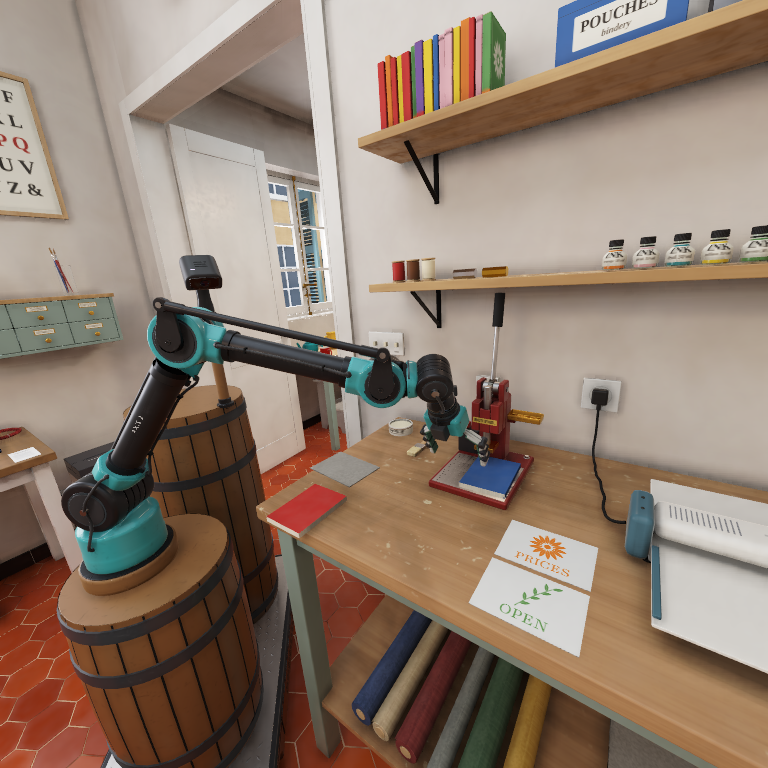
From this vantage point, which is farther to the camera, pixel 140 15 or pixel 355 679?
pixel 140 15

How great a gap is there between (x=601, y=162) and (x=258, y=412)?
2.40 metres

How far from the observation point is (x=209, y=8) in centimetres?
132.3

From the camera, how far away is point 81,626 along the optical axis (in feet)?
2.37

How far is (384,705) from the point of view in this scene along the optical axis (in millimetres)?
943

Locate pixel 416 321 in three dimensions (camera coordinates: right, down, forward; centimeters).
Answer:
(10.8, -20.8, 117.8)

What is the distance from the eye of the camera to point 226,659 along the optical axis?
2.913 ft

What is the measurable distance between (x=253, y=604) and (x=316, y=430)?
215.0 centimetres

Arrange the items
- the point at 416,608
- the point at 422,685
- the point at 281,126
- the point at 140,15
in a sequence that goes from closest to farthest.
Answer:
1. the point at 416,608
2. the point at 422,685
3. the point at 140,15
4. the point at 281,126

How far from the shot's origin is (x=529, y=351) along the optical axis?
39.15 inches

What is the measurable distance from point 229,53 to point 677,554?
2.07m

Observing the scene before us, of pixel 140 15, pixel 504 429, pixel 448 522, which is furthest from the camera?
pixel 140 15

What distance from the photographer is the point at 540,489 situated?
0.83 meters

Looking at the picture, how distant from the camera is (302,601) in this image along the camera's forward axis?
0.89 metres

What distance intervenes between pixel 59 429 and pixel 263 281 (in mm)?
1472

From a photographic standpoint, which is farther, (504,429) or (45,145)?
(45,145)

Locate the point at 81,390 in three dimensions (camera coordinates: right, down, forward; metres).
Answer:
(-1.733, 0.037, 2.030)

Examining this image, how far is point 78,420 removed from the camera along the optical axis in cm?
203.5

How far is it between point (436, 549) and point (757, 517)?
0.58 metres

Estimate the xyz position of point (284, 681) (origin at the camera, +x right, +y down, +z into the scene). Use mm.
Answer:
(-322, 962, 1146)

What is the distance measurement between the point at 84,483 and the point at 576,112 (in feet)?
4.38

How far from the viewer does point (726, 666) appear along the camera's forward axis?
0.45 meters
